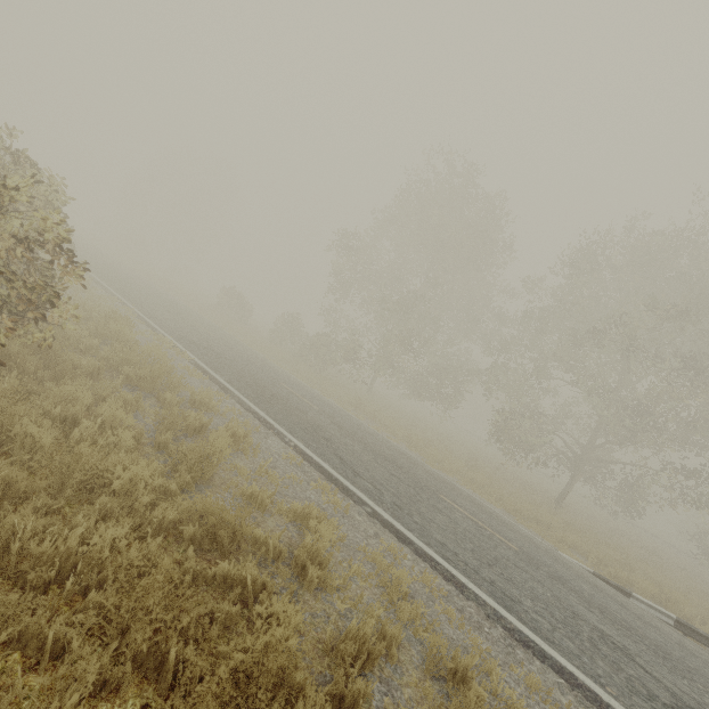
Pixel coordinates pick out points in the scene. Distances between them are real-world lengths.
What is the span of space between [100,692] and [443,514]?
750 centimetres

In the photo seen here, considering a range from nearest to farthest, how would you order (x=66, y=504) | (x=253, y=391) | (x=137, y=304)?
1. (x=66, y=504)
2. (x=253, y=391)
3. (x=137, y=304)

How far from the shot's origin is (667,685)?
6.00 metres

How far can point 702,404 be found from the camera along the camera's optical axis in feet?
64.5

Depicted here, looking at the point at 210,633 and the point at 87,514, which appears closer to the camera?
the point at 210,633

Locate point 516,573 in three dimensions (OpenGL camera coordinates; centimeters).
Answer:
(333, -448, -745)

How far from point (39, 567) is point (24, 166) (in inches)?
366

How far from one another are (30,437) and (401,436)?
15616mm

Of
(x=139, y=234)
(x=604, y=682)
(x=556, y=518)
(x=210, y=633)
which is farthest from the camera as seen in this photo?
(x=139, y=234)

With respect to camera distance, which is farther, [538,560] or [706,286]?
[706,286]

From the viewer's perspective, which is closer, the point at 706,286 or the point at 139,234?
the point at 706,286

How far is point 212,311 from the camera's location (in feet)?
94.5

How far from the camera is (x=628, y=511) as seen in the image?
22.5 m

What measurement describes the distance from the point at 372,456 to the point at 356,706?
7.47m

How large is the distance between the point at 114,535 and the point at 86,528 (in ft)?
1.39

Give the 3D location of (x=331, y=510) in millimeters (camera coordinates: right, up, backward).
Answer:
(-415, -2806, -6600)

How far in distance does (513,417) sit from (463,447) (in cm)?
564

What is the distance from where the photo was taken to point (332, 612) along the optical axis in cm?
413

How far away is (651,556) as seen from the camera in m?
20.2

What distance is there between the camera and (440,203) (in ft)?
81.4

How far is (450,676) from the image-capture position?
12.8 ft
